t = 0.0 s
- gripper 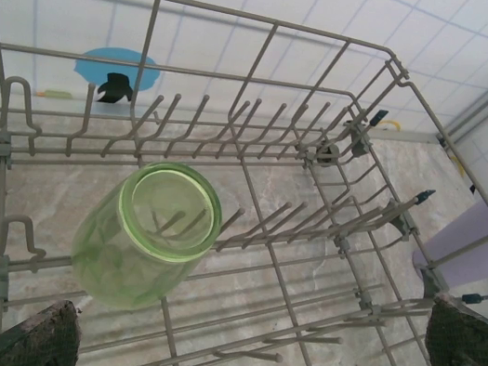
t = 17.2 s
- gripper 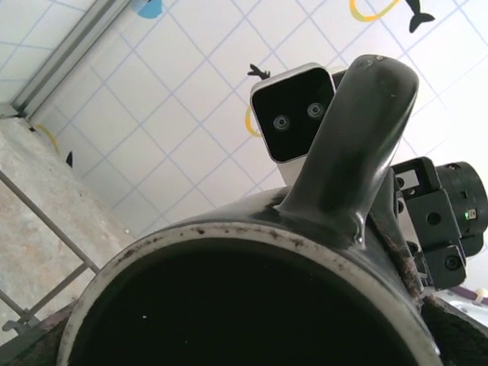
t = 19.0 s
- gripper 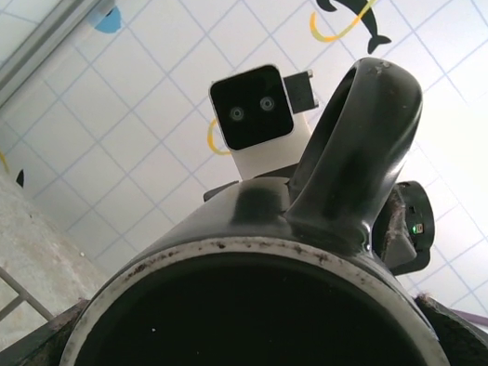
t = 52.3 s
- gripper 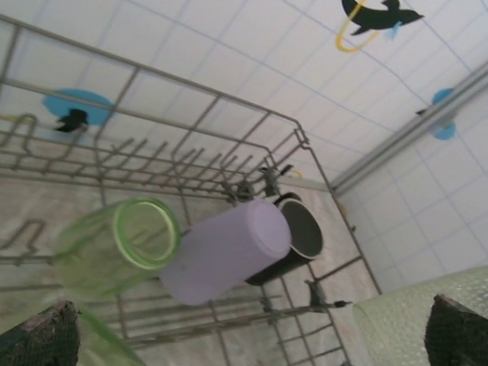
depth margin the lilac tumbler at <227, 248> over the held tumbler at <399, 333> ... 14.8cm
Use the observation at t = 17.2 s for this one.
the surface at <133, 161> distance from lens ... 65.7cm
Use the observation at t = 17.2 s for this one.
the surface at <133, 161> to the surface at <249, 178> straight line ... 21.1cm
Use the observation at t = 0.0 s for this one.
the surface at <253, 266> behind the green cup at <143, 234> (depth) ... 16.9cm
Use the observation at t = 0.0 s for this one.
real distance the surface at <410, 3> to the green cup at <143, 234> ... 43.3cm
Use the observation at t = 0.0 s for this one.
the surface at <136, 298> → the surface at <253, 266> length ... 15.3cm
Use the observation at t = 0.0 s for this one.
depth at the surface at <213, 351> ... 29.8cm
